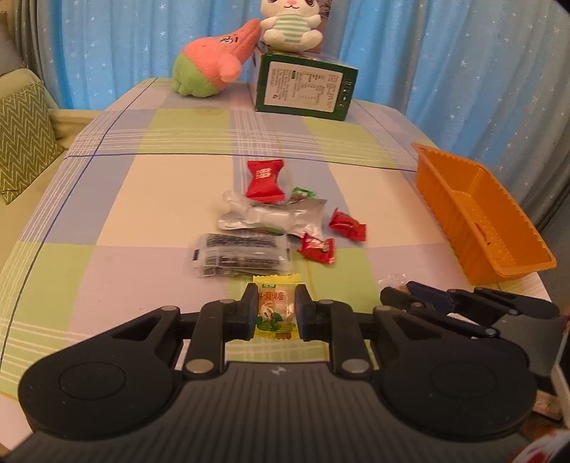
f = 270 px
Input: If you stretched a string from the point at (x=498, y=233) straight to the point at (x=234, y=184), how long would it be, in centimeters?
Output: 47.3 cm
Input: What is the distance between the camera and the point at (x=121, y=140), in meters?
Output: 0.372 m
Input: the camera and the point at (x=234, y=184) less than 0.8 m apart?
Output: yes
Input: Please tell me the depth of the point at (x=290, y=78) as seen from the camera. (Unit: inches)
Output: 18.7 in
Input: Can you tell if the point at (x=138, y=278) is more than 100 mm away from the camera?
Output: yes
